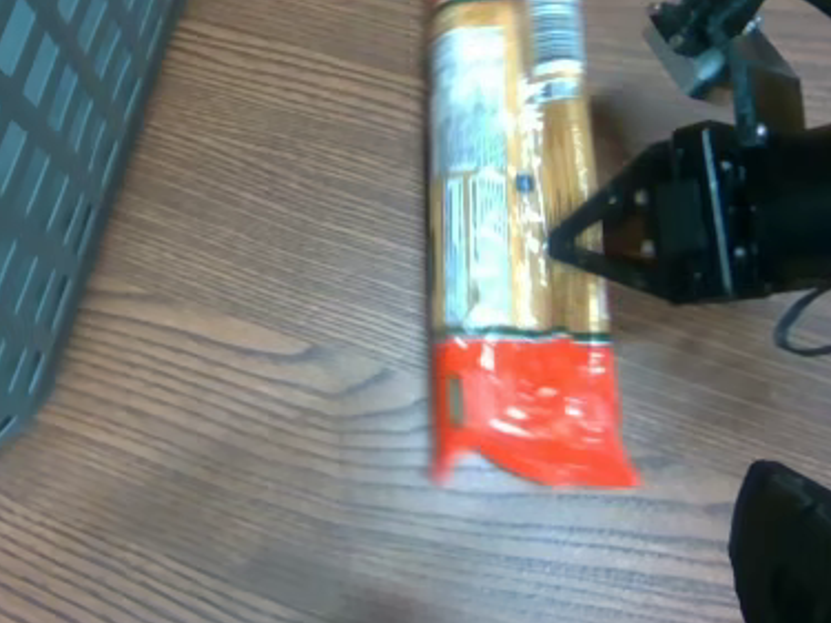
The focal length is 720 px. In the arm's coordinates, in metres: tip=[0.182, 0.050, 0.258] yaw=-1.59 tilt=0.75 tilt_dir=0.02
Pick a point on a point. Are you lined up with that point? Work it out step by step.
Point: at (563, 244)
Spot straight below the gripper: (361, 477)
Offset right in the picture ≈ 0.093 m
Offset up in the picture ≈ 0.103 m
Picture right, in the arm's axes = (cos(yaw), sin(yaw)) = (cos(-1.59), sin(-1.59)) = (-0.019, -1.000)
Picture up, in the arm's axes = (-sin(yaw), cos(yaw)) = (1.000, -0.019)
Move = offset right × picture right + offset up × picture up = 0.093 × (-0.019, -1.000) + 0.103 × (1.000, -0.019) = (0.101, -0.095) m
Target = tip + move = (0.182, 0.050) + (0.101, -0.095) = (0.283, -0.045) m
Distance to move = √(0.101² + (-0.095)²) = 0.139 m
Lined up (within 0.02 m)? 0.139 ≥ 0.02, so no
